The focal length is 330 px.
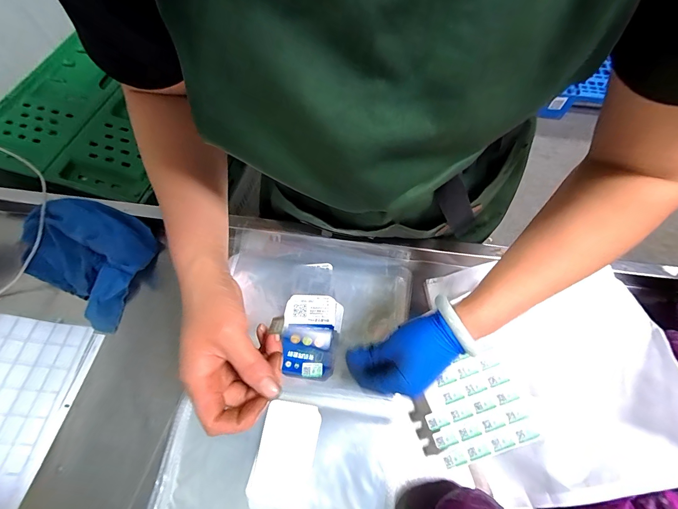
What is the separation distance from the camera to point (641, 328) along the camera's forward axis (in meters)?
0.41

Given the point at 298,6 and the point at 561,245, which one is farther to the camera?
the point at 561,245

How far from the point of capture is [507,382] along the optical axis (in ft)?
1.26

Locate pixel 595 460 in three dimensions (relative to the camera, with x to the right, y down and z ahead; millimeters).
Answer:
(264, 212, 335)

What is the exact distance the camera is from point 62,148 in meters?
0.57

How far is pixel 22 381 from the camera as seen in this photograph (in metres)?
0.39

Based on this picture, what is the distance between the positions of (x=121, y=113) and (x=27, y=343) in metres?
0.43

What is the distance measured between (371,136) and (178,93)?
0.22 m

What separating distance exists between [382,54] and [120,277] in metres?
0.45

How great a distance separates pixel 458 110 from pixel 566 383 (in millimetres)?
358

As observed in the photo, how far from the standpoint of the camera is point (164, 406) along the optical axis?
407mm

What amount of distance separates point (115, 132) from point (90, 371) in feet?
1.37

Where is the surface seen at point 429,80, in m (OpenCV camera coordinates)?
(0.053, -0.101, 0.188)

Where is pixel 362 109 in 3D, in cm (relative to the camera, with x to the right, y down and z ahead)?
(1.5, -8.9, 20.1)

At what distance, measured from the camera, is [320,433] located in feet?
1.27

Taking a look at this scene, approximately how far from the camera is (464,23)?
16.6 cm

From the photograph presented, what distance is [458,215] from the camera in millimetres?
365

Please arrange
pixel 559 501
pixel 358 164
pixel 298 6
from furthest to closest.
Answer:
1. pixel 559 501
2. pixel 358 164
3. pixel 298 6

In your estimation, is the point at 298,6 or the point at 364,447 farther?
the point at 364,447

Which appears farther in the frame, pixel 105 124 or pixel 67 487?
pixel 105 124

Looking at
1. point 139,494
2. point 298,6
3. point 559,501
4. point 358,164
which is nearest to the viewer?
point 298,6

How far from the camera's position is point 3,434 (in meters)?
0.36

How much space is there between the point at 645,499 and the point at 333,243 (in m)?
0.43
